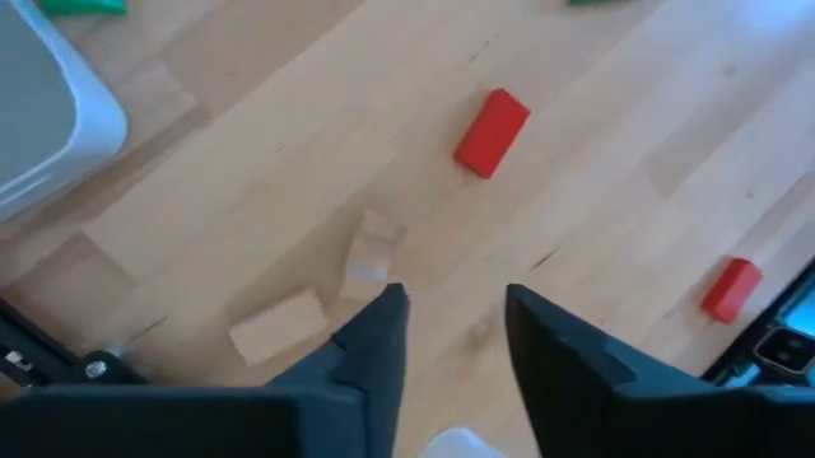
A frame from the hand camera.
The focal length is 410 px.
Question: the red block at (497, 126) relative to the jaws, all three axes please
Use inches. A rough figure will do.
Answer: right 2, up 1 and forward 9

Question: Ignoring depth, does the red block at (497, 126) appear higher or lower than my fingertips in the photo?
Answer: higher

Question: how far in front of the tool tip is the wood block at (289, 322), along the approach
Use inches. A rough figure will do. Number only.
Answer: 6

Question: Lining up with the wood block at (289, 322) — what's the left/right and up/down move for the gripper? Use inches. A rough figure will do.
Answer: left 4 and down 4

